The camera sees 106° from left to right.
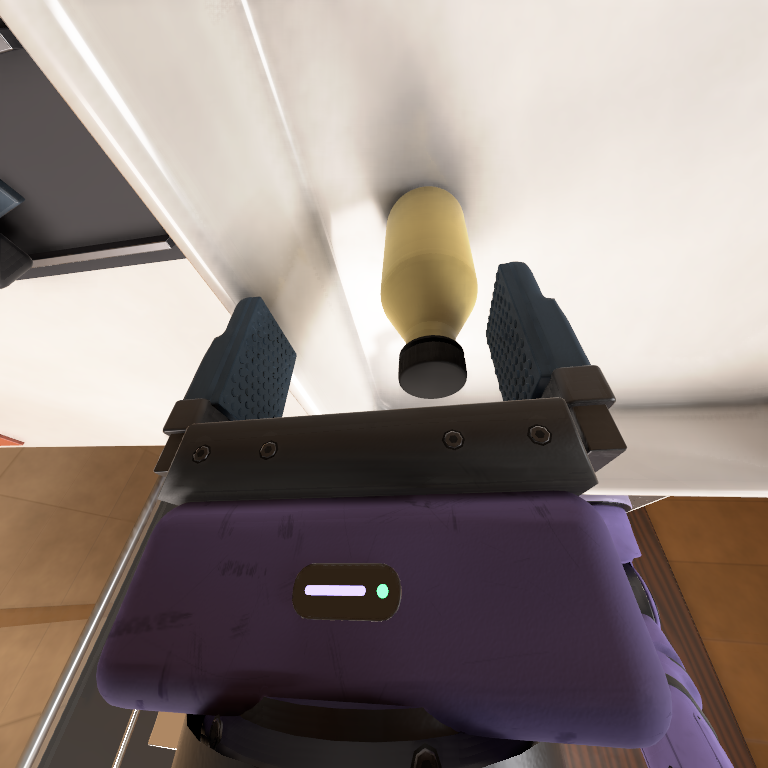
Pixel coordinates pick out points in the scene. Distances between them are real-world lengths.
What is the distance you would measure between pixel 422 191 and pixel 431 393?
0.125 m

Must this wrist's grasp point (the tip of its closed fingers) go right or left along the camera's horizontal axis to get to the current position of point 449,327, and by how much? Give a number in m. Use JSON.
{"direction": "right", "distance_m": 0.031}

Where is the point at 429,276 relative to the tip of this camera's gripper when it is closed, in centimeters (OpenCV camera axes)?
(2.2, -1.9, 0.4)

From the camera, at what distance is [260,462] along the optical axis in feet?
0.221

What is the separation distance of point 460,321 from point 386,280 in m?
0.043

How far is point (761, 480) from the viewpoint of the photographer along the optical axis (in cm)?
30.1

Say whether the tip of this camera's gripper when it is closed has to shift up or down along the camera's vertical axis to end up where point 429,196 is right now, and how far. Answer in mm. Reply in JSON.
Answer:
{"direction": "up", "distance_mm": 78}

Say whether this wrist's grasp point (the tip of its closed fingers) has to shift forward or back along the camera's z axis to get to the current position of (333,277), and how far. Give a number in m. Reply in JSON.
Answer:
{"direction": "forward", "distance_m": 0.102}

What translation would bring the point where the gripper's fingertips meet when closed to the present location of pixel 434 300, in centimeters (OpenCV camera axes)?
(2.4, -0.8, 0.2)

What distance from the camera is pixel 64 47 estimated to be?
0.212ft

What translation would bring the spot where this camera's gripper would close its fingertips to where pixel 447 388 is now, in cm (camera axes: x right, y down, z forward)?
(3.0, 3.2, 0.0)

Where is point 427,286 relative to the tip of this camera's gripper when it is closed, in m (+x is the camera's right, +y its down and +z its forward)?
(0.021, -0.015, 0.004)

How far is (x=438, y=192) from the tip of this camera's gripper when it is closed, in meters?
0.099

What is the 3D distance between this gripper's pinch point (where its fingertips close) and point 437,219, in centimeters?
6.8

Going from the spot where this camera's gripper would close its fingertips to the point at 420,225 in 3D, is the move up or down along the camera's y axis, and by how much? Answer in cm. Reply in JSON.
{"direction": "up", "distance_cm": 5.2}

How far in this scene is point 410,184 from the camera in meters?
0.177

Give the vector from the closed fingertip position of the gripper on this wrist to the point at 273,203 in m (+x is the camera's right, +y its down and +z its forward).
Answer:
(-0.054, -0.060, 0.016)

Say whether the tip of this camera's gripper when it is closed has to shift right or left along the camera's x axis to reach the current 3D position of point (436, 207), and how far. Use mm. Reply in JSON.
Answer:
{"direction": "right", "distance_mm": 30}

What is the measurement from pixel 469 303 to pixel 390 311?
0.128 ft

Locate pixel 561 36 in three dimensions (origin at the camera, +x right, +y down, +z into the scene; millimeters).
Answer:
(78, -153, 127)
